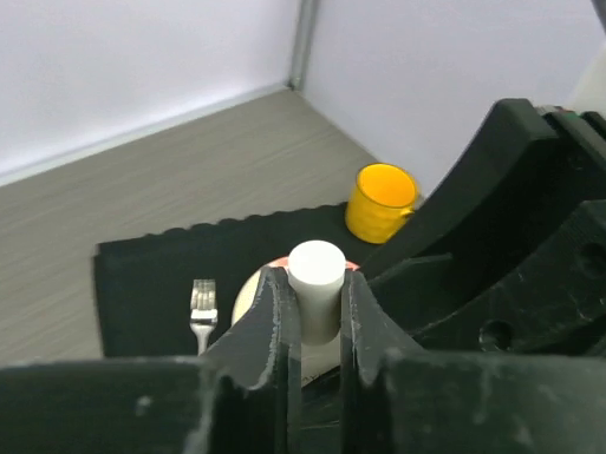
Point (63, 138) closer than 30 centimeters to the lens?
no
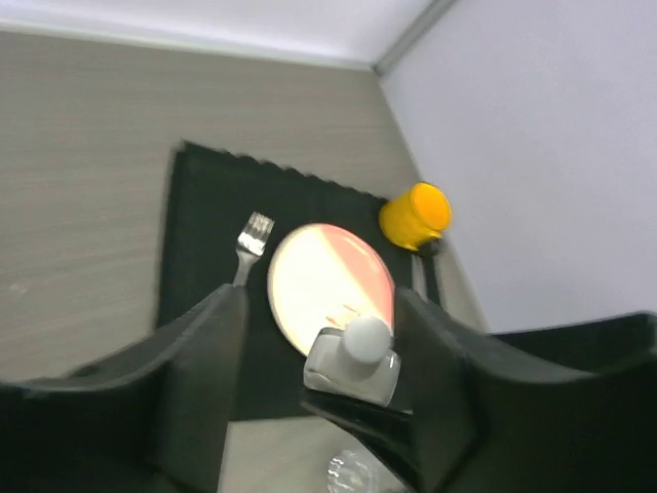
Point (385, 340) closer than 10 centimeters to the lens?
no
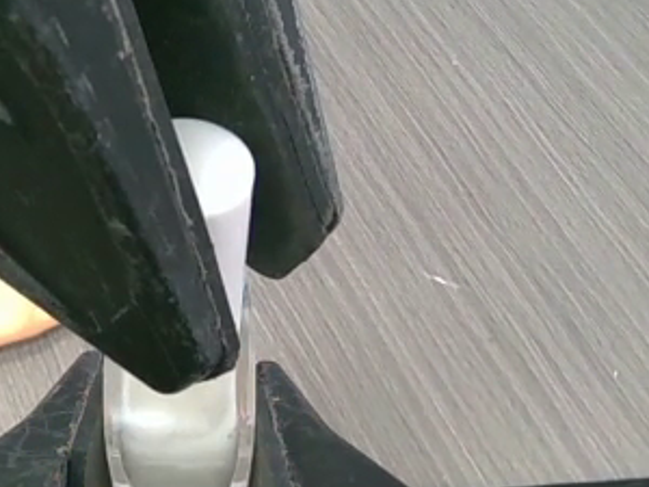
Point (189, 392) closer than 20 centimeters to the lens?
yes
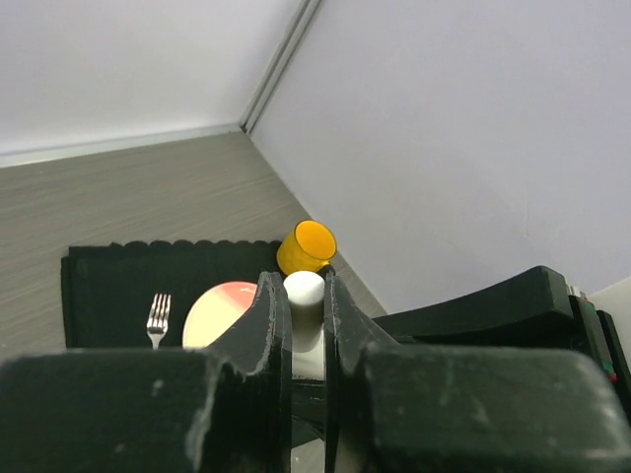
Point (414, 132) closer than 30 centimeters to the lens?
no
